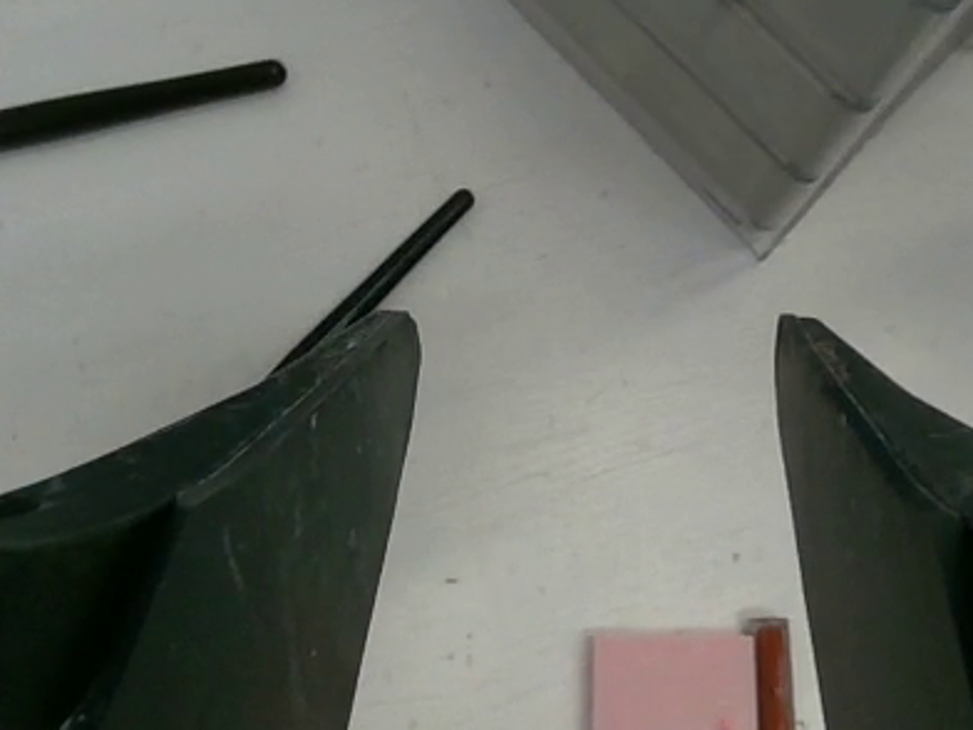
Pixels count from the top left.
Of the left or right border of the picture, which does the slim red tube sit nearer to? Right
Would tapping the slim red tube from the left move it closer to the middle of the image? No
